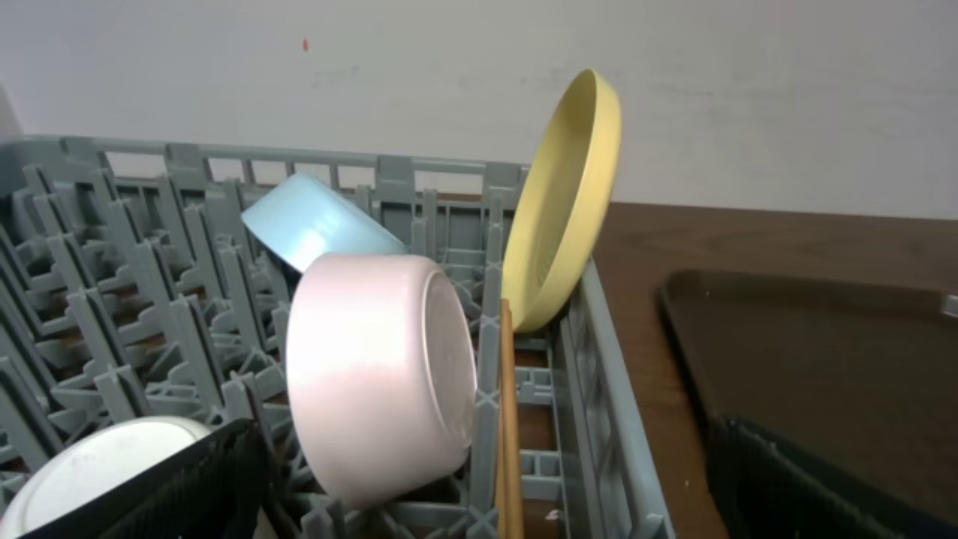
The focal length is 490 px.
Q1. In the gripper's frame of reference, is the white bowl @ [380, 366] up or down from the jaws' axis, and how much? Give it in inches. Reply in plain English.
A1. The gripper's vertical error to the white bowl @ [380, 366], expressed in its own frame, is 1.5 inches down.

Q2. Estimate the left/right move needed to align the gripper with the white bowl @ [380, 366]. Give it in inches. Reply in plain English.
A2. Estimate: 1.4 inches to the left.

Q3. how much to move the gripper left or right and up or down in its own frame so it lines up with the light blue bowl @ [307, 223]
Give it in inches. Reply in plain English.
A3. Go 4.2 inches to the left and 1.3 inches down.

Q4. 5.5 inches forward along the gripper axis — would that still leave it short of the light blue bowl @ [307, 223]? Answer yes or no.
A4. Yes

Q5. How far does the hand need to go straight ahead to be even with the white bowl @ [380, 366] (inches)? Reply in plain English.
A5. Roughly 2.9 inches.

